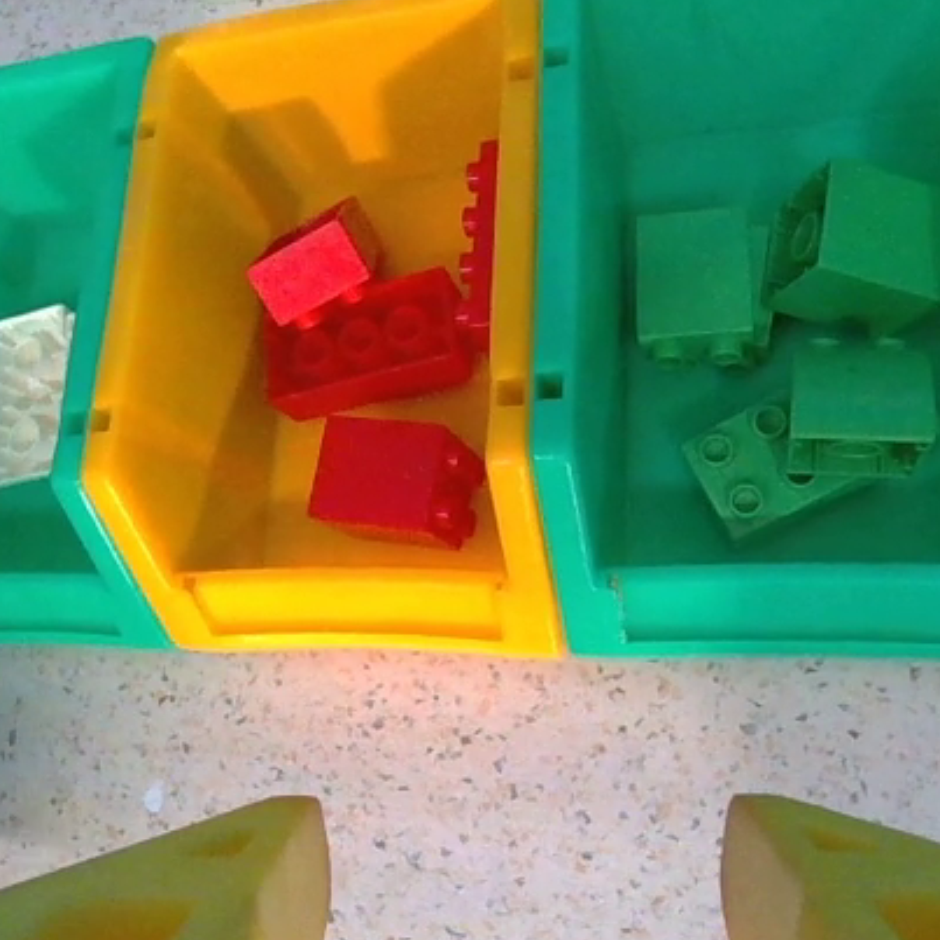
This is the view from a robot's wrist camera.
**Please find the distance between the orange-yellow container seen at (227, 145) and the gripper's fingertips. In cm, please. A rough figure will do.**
Roughly 26 cm

